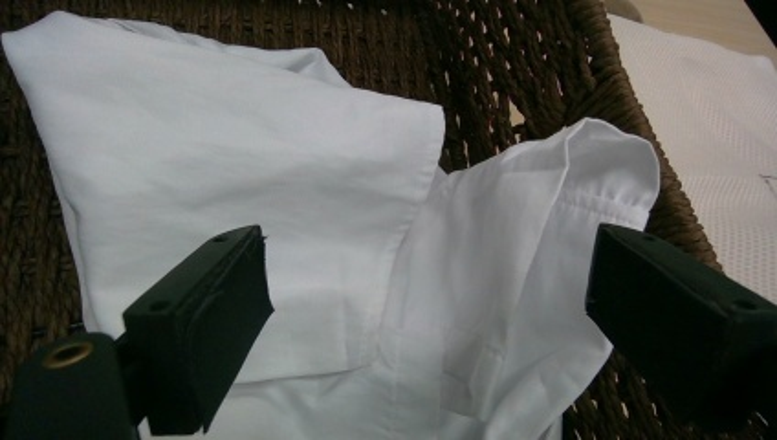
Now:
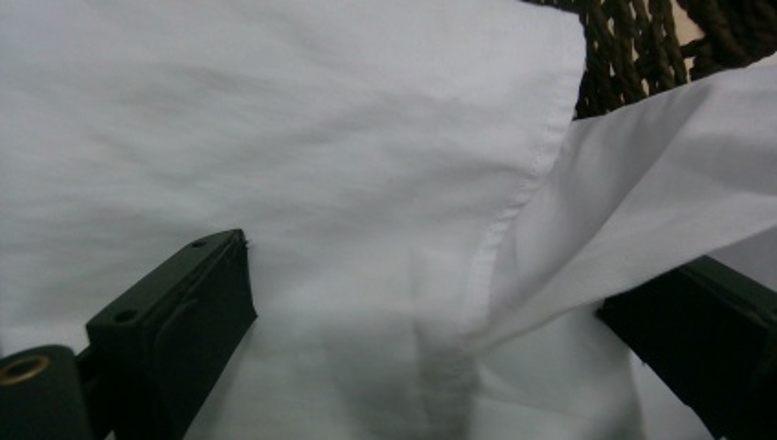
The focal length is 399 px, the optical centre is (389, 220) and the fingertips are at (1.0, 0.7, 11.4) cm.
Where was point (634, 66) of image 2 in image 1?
[490, 137]
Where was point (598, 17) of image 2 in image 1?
[472, 104]
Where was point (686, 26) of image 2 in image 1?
[516, 114]
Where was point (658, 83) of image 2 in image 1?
[503, 148]
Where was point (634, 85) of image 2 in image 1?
[490, 149]
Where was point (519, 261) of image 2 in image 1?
[411, 259]
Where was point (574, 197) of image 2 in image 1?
[449, 217]
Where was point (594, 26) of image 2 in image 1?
[470, 109]
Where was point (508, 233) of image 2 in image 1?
[405, 241]
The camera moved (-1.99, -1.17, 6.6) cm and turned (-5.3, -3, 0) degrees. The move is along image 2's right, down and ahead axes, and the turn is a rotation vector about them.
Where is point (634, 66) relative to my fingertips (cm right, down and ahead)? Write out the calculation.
Same point in image 1: (490, 137)
Lens distortion: small
With the camera's turn undone = (490, 137) rotated by (5.3, 3, 0) degrees = (515, 96)
Parallax in x = 515 - 634 = -119 px
Pixels from centre = 515 - 389 = 126 px
Depth = (focal length * move right - pixels from centre * move ahead) / parallax = (399 * (-1.99) - 126 * 6.6) / (-119) = (-794.01 - 831.6) / (-119) = -1625.61 / (-119) = 13.7 cm
Right of the camera = (x - centre x) * depth / focal length = (634 - 389) * 13.7 / 399 = 8.4 cm
Down from the camera = (y - centre y) * depth / focal length = (66 - 220) * 13.7 / 399 = -5.3 cm
Offset = (right, down, depth) - fingertips = (8.4, -5.3, 13.7) - (1.0, 0.7, 11.4) = (7.4, -6.0, 2.3) cm
Would the fingertips close on that exact spot? no
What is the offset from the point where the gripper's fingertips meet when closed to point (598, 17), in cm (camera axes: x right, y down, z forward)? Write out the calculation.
Same point in image 1: (472, 104)
Lens distortion: small
With the camera's turn undone = (472, 104) rotated by (5.3, 3, 0) degrees = (497, 61)
Parallax in x = 497 - 598 = -101 px
Pixels from centre = 497 - 389 = 108 px
Depth = (focal length * move right - pixels from centre * move ahead) / parallax = (399 * (-1.99) - 108 * 6.6) / (-101) = (-794.01 - 712.8) / (-101) = -1506.81 / (-101) = 14.9 cm
Right of the camera ~ 7.9 cm
Down from the camera ~ -7.6 cm
Offset = (right, down, depth) - fingertips = (7.9, -7.6, 14.9) - (1.0, 0.7, 11.4) = (6.9, -8.3, 3.5) cm
Would the fingertips close on that exact spot? no
